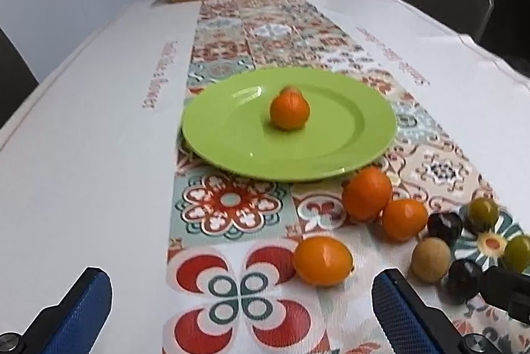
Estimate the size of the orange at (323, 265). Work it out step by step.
Actual span ≈ 3.1 cm
Edge pixels: (323, 236), (323, 286)
Span in pixels = 286 - 236 = 50 px
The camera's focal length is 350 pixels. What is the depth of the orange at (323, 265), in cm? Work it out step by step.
Distance from the camera = focal length · actual span / span in pixels = 350 · 3.1 / 50 = 21.7 cm
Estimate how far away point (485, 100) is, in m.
0.386
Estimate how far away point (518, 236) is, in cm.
18.9
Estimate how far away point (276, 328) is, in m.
0.192
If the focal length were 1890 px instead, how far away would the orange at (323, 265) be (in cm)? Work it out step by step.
Distance from the camera = focal length · actual span / span in pixels = 1890 · 3.1 / 50 = 117.2 cm
